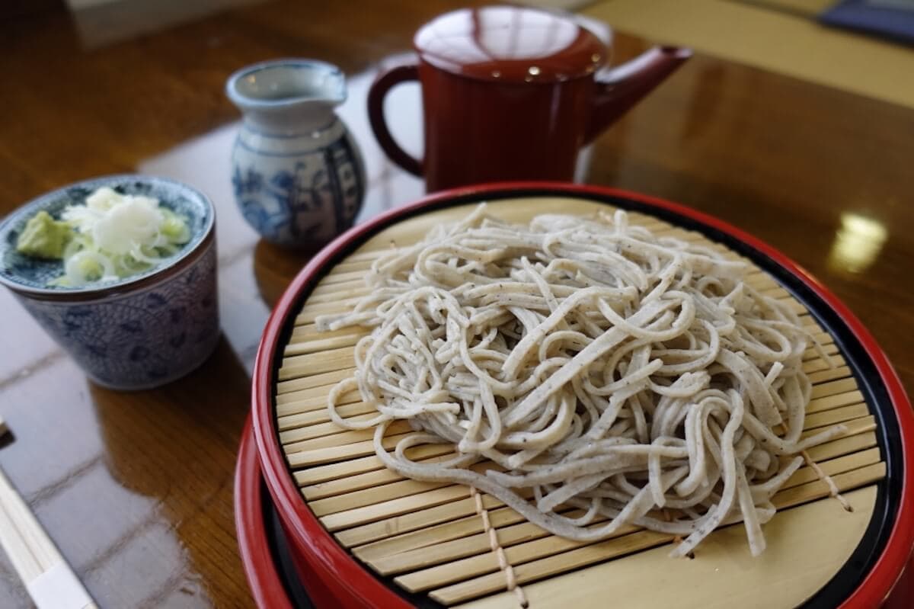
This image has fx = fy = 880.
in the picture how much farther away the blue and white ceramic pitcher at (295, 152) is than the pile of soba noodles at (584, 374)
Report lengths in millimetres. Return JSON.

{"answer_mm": 104}

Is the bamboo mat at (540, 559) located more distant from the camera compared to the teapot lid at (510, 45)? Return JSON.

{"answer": false}

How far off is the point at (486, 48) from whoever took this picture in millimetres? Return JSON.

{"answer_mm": 415}

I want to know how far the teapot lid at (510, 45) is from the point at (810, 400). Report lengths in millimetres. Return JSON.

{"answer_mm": 210}

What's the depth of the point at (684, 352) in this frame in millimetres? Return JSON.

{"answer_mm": 322}

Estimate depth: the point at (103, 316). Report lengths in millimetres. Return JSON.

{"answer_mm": 353}

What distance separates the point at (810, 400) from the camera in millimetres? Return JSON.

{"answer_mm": 330}

